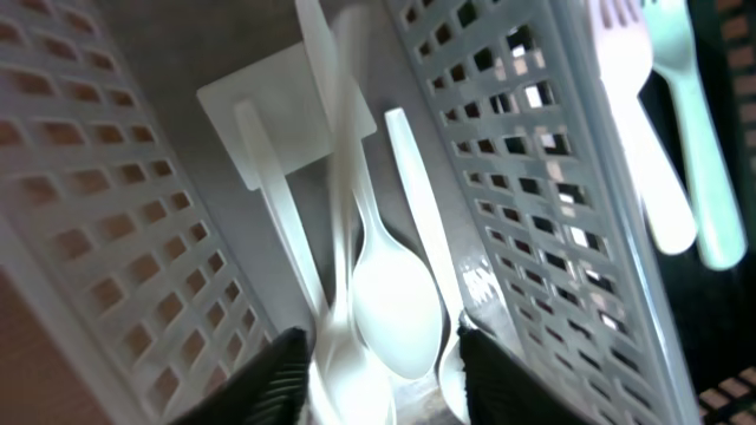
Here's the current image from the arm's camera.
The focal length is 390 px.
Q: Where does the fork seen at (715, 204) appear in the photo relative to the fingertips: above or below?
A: Above.
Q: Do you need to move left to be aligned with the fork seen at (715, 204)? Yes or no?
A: No.
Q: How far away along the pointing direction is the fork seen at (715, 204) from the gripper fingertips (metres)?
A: Approximately 0.094 metres.
